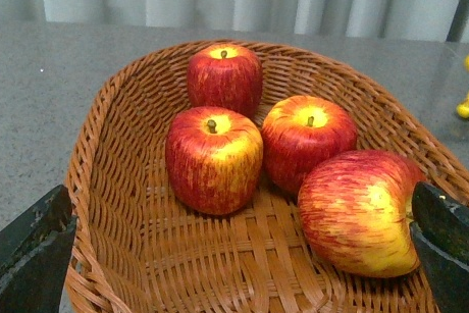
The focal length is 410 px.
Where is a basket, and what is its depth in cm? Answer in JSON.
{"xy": [162, 271], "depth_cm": 24.7}
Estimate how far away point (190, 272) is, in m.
0.246
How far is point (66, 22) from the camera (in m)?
0.682
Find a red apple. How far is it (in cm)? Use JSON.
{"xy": [214, 144], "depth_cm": 26.4}
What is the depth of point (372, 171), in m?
0.220
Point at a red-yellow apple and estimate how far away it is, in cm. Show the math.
Position in the image: (355, 197)
Endpoints: (355, 273), (364, 150)
Size in pixels = √((364 − 355)² + (273 − 150)²) = 123 px
Real size ≈ 6.8 cm
Distance = focal length × real size ÷ size in pixels = 410 × 6.8 ÷ 123 = 22.7 cm
